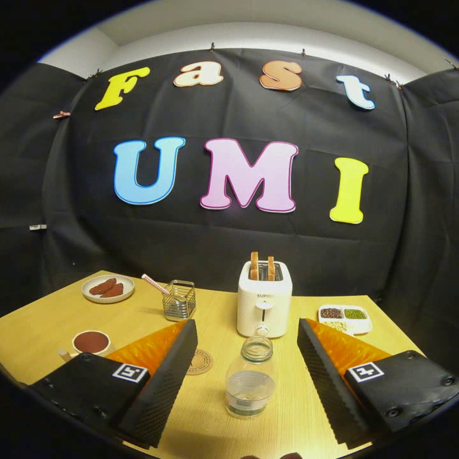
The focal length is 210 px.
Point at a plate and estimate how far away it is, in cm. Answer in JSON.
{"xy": [99, 279], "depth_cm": 62.8}
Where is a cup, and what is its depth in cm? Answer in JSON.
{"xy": [90, 342], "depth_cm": 24.2}
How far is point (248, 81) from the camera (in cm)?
67.6
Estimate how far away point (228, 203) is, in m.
0.76
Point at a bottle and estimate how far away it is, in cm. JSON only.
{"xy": [252, 371], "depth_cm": 18.4}
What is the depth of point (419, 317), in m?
0.66
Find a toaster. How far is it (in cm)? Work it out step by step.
Position in the image: (262, 295)
Endpoints: (237, 298), (290, 300)
Apparent span = sqrt((290 - 237)^2 + (300 - 298)^2) = 53 px
Actual span: about 11.6 cm
Distance from the camera = focal length * actual span / apparent span = 210 * 11.6 / 53 = 46.0 cm
